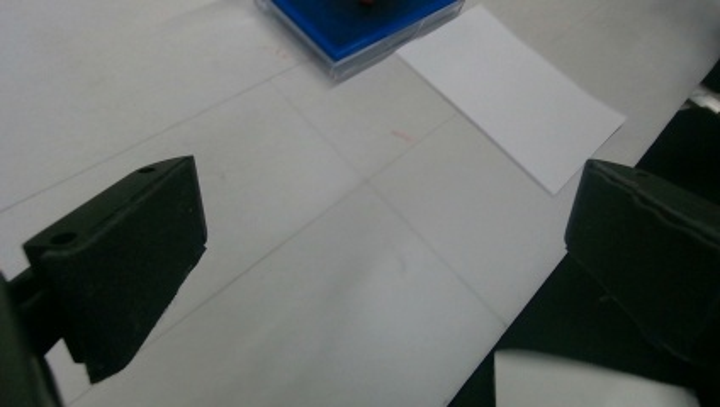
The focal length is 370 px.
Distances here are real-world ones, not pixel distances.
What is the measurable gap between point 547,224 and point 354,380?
14.4 centimetres

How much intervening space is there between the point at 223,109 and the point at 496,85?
0.617 ft

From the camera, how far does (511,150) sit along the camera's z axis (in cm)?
24.0

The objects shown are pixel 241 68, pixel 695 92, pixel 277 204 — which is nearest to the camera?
pixel 277 204

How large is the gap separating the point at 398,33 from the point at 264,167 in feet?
0.449

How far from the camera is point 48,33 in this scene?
0.218 meters

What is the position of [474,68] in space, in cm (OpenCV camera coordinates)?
(8.4, -9.9, 27.0)

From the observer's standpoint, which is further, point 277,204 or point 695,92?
point 695,92

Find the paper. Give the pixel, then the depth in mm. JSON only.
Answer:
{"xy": [510, 94], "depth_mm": 265}

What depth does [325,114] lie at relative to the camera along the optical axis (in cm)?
22.7

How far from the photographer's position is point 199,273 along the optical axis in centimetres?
17.1

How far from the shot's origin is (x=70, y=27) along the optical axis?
0.731 feet

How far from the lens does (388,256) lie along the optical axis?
0.191 metres

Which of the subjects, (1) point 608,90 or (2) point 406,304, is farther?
(1) point 608,90

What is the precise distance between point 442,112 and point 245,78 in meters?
0.128

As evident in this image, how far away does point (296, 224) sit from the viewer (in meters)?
0.191

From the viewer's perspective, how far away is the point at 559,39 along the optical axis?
306 mm

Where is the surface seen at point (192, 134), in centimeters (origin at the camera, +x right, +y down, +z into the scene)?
(-9.3, -3.8, 20.4)

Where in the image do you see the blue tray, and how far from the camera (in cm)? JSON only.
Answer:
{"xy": [360, 29], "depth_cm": 24.5}
